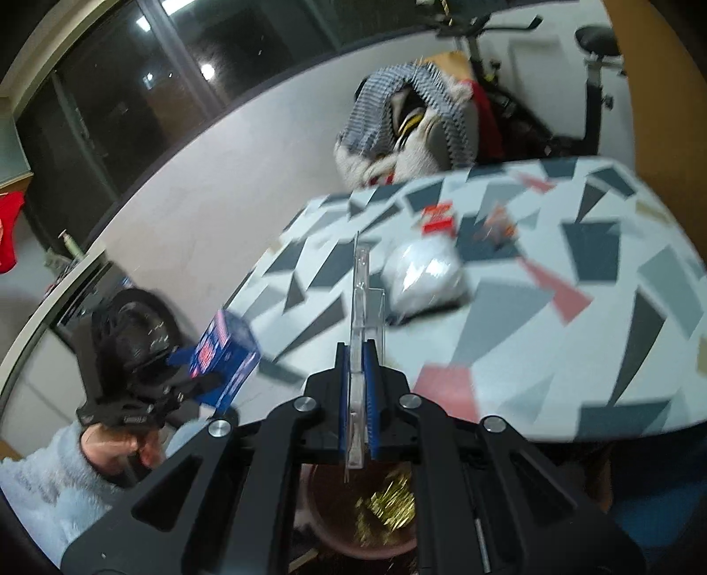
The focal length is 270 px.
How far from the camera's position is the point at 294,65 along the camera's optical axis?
1.075m

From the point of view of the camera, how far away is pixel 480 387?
23.7 centimetres

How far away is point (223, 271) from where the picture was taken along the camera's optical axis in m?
1.354

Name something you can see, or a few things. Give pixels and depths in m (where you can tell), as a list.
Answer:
- clear blister pack [360,310]
- fuzzy pale sleeve [40,478]
- carton [226,354]: 0.217 m
- bin [323,522]

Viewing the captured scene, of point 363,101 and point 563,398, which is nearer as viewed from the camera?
point 563,398

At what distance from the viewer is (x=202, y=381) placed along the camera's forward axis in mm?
203

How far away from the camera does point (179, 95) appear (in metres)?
0.937

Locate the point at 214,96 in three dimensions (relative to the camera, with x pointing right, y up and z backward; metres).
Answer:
(-0.721, 0.963, -1.016)

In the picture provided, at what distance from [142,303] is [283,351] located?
45.53 inches

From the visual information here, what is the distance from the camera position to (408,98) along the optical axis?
2.577 feet

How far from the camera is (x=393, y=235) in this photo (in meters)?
0.518

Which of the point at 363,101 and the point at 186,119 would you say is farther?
the point at 186,119

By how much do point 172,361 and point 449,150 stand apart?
0.872 m

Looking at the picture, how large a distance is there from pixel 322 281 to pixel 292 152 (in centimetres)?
94.0

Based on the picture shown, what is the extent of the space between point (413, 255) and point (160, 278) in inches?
56.72

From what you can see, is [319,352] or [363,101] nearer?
[319,352]

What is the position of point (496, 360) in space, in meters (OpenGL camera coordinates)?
(0.148, -0.081, -0.249)
